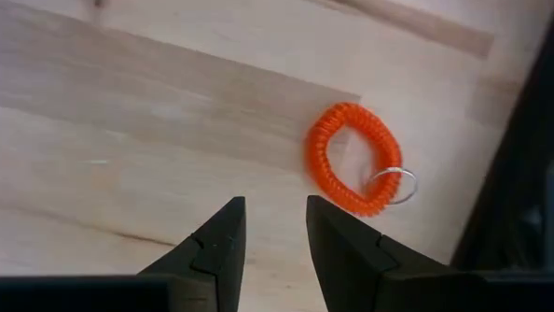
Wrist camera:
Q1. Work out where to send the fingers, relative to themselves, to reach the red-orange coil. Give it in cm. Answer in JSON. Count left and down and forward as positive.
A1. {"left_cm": -3.5, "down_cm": -2.5, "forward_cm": 5.2}

